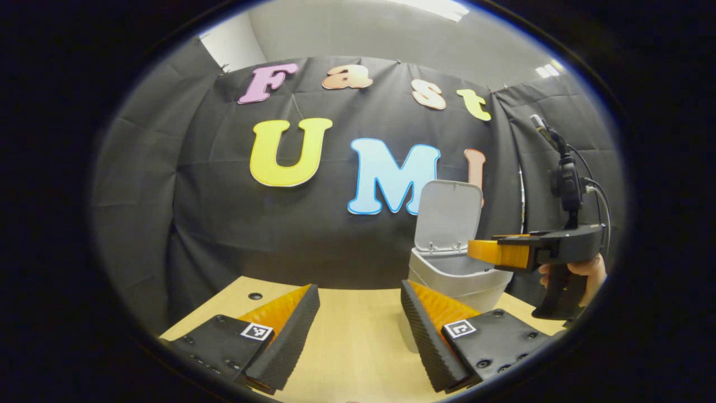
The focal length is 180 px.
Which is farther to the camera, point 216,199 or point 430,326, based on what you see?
point 216,199

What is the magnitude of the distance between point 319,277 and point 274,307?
0.642m

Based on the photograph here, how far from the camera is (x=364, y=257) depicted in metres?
0.683

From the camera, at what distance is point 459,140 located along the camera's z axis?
764 millimetres

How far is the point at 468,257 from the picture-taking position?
0.447 m

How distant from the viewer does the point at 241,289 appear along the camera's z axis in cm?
54.0

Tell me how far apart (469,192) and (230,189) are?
90.7 centimetres

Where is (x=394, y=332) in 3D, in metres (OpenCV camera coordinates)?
(0.112, 0.420, 0.392)

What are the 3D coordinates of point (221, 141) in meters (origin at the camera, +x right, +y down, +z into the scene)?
(-0.658, -0.358, 0.637)

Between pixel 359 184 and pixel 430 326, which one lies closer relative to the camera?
pixel 430 326

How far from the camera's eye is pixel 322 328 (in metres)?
0.402

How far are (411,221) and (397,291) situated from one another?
34.7cm

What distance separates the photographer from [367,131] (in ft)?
2.342

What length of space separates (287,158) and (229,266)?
624mm

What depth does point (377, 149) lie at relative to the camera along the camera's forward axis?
0.688 m

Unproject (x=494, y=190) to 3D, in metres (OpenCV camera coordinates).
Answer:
(0.778, -0.102, 0.790)

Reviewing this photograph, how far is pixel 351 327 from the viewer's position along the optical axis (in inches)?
16.53

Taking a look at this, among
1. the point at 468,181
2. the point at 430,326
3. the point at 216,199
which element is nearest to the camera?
the point at 430,326

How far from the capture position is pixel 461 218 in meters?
0.462

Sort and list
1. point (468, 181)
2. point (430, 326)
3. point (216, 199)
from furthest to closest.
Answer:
point (468, 181) → point (216, 199) → point (430, 326)

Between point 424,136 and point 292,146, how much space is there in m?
0.601

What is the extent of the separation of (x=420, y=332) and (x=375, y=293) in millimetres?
669
